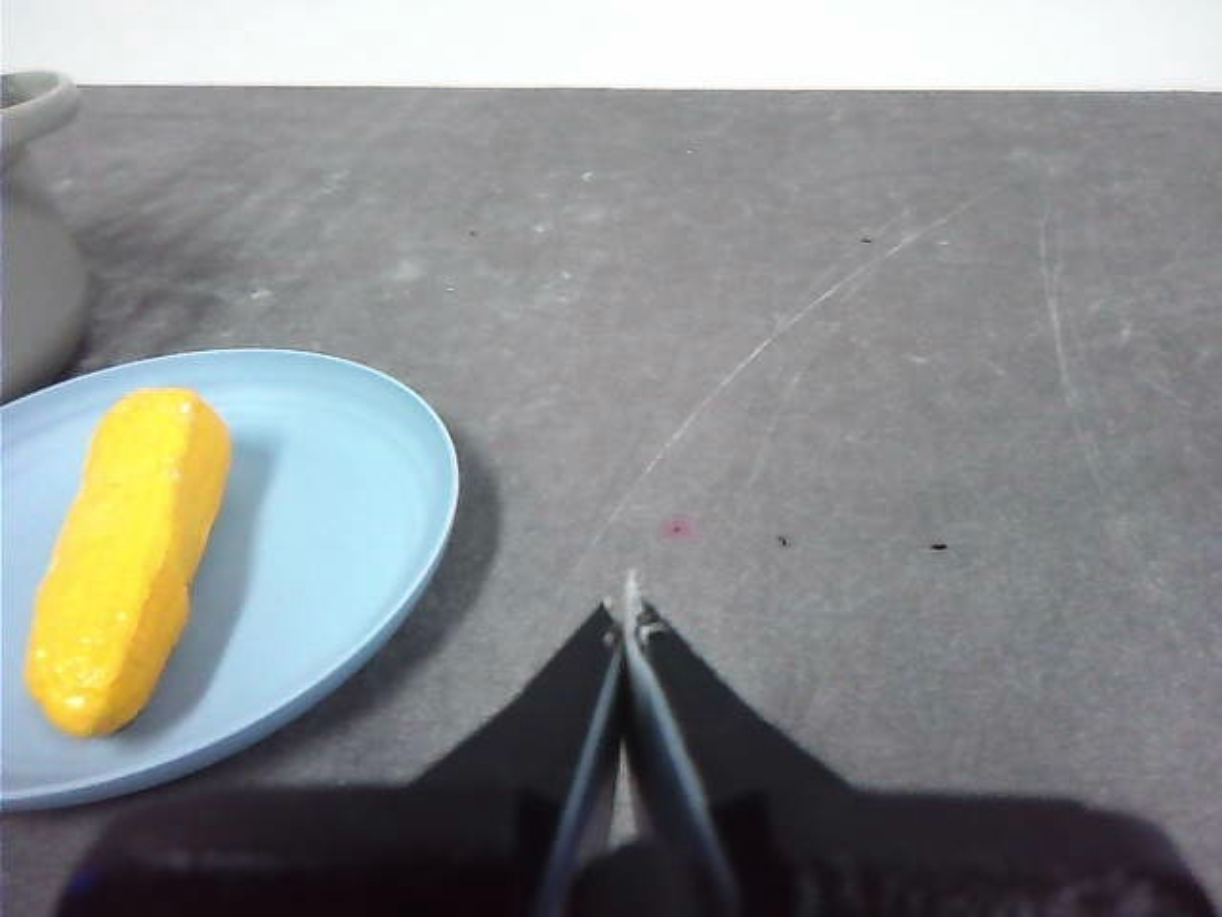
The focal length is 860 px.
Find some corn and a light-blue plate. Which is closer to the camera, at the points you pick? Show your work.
Corn: pixel (111, 602), depth: about 23.2 cm
Light-blue plate: pixel (340, 495), depth: about 31.1 cm
Comparison: 23.2 < 31.1
Closer: corn
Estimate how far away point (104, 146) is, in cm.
62.1
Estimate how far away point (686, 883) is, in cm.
8.4
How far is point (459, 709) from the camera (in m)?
0.24
